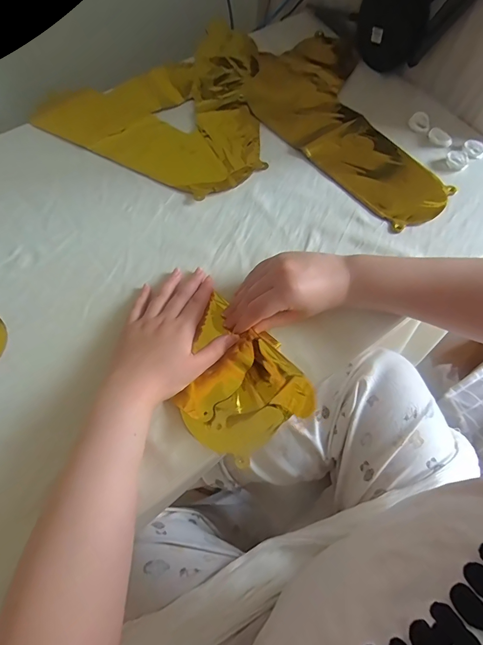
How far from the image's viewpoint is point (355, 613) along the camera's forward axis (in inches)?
10.30

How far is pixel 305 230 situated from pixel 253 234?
68mm

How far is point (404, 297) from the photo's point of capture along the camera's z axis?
36.5 centimetres

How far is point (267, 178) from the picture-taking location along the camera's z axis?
0.505 m

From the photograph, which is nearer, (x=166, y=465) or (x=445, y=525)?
(x=445, y=525)

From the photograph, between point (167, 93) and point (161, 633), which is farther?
point (167, 93)

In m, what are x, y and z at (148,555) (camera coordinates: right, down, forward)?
(-0.135, 0.336, 0.518)

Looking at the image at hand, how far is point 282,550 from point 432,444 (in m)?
0.264

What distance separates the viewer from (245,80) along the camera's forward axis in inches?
23.31

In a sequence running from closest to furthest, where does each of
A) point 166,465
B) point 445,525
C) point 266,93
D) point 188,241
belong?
point 445,525
point 166,465
point 188,241
point 266,93

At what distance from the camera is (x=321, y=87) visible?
1.936ft

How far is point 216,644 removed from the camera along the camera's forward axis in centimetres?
43.8

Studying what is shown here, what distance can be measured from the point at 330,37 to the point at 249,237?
1.555 ft

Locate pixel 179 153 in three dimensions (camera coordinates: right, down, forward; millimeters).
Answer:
(-90, -246, 520)

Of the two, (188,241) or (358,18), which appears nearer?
(188,241)

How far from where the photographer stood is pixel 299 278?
0.358 m

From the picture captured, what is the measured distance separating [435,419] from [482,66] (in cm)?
50.6

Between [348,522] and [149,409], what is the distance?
344 millimetres

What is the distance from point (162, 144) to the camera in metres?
0.528

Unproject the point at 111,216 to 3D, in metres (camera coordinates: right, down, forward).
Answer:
(-0.174, -0.141, 0.478)

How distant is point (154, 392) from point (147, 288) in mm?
137

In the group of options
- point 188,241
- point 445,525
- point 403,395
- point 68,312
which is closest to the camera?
point 445,525

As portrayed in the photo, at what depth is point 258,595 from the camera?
0.477 meters
